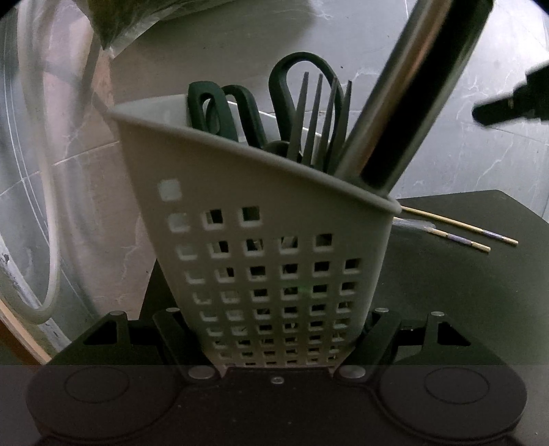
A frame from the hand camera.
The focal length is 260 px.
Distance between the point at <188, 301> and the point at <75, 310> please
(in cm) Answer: 45.5 centimeters
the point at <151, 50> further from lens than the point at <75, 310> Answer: no
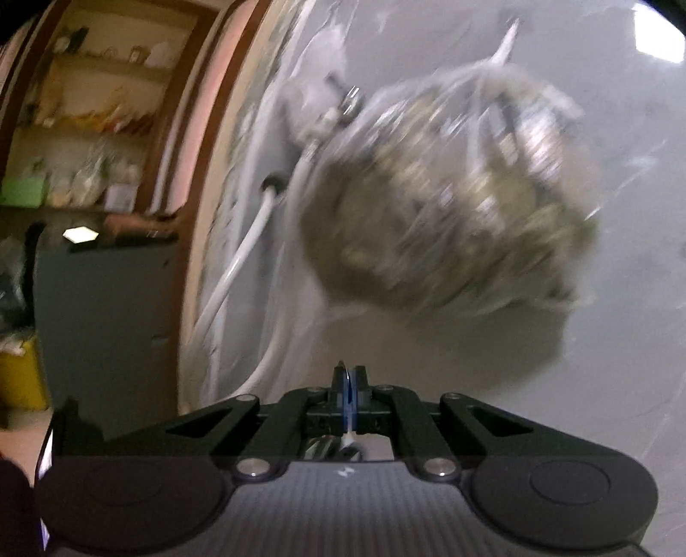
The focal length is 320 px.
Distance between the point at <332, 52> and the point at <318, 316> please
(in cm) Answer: 41.8 centimeters
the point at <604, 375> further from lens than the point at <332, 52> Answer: no
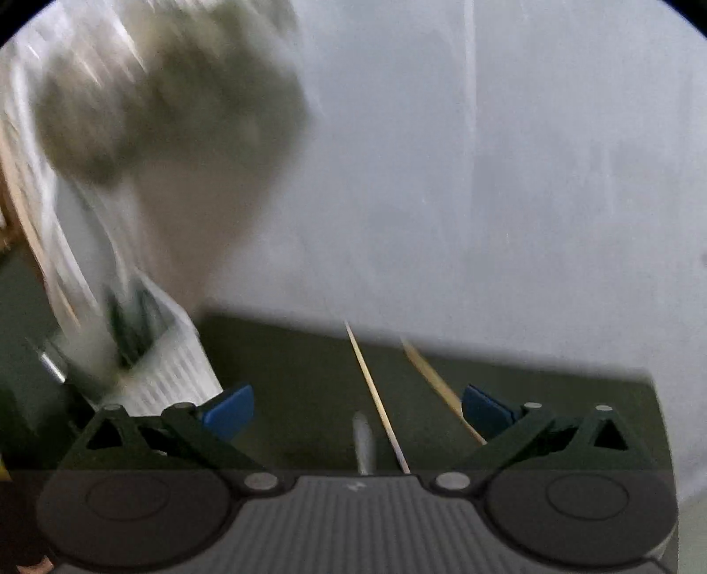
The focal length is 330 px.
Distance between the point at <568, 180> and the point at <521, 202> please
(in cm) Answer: 5.1 centimeters
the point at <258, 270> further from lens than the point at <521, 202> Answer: yes
